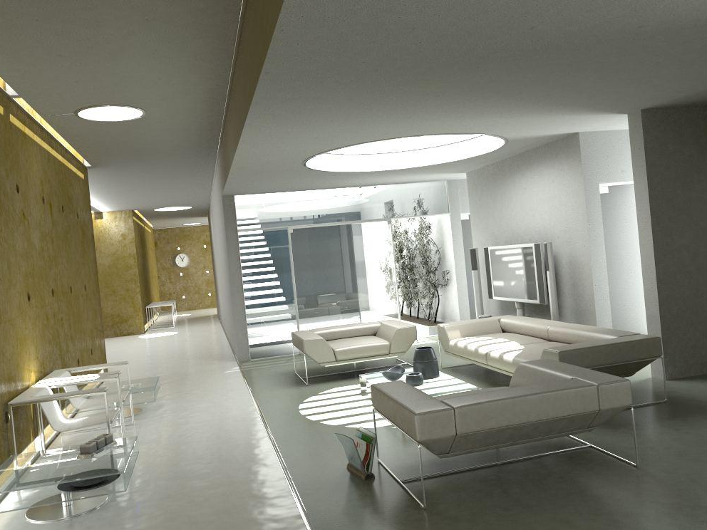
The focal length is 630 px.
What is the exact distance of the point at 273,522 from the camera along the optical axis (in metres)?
3.77

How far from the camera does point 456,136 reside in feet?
27.4

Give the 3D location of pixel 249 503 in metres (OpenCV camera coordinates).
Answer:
(-0.68, 1.55, 4.10)

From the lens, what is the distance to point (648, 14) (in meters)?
3.48

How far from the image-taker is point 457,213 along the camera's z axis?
1117 cm

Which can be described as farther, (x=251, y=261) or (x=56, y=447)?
(x=251, y=261)

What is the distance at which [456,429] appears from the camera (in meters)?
3.79

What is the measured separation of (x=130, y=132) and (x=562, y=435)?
6073mm

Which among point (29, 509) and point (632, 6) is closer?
point (632, 6)

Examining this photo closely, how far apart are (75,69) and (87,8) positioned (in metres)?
1.29

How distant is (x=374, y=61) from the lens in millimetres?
3838

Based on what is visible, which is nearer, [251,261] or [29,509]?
[29,509]

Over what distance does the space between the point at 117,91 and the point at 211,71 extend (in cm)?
102

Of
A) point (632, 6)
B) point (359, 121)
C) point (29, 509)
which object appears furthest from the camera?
point (359, 121)

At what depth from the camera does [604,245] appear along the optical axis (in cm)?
734

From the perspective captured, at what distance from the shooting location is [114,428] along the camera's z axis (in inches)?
256

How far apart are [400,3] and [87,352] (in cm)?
706

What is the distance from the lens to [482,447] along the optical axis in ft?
13.1

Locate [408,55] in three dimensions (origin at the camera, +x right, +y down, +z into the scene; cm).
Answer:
(33, -126, 380)

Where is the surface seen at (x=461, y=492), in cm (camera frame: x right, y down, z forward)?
(67, 142, 395)

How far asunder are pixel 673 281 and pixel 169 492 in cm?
508

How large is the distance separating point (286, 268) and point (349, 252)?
3.59 ft

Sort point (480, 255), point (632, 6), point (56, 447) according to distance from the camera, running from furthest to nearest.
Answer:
1. point (480, 255)
2. point (56, 447)
3. point (632, 6)
